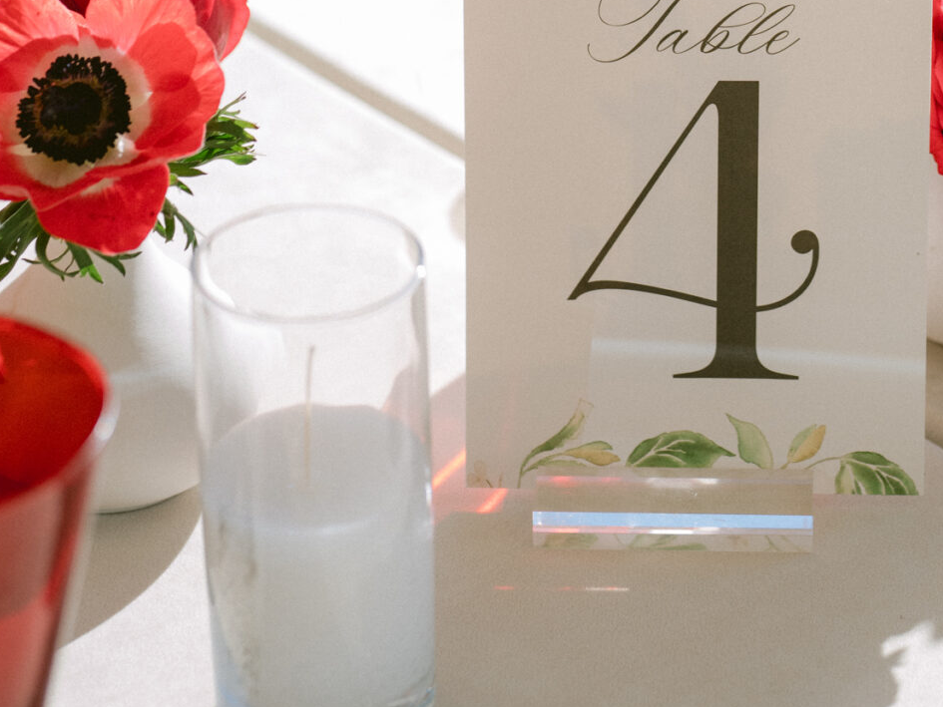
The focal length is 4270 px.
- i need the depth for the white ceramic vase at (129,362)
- 1206 mm, roughly.
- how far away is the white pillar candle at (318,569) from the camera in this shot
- 1086 mm from the camera.
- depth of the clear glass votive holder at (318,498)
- The depth is 1091 mm.
